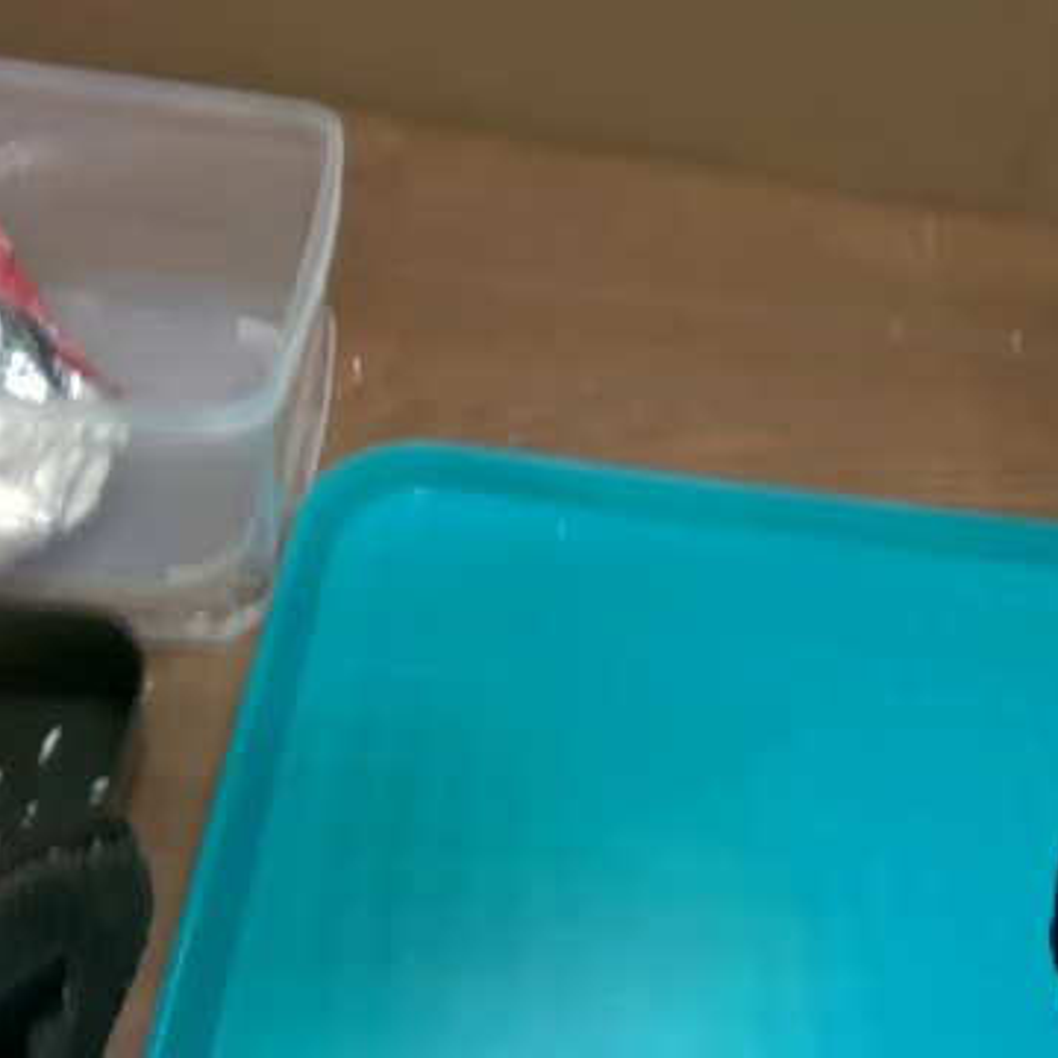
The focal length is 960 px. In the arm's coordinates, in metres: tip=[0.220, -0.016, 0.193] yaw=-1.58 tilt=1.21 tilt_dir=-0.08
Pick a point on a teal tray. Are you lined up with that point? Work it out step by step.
Teal tray: at (692, 739)
Going straight down, the gripper lands: below the picture
Error right in the picture ~ 0.070 m
Error up in the picture ~ 0.137 m
Picture right, in the arm's axes = (cos(yaw), sin(yaw)) = (cos(-1.58), sin(-1.58)) = (-0.009, -1.000)
Picture up, in the arm's axes = (-sin(yaw), cos(yaw)) = (1.000, -0.009)
Move = error right * picture right + error up * picture up = 0.070 * (-0.009, -1.000) + 0.137 * (1.000, -0.009) = (0.136, -0.071) m
Target = tip + move = (0.220, -0.016) + (0.136, -0.071) = (0.356, -0.087) m
Distance to move = sqrt(0.136**2 + (-0.071)**2) = 0.153 m
Lined up (within 0.02 m)? 0.153 >= 0.02, so no
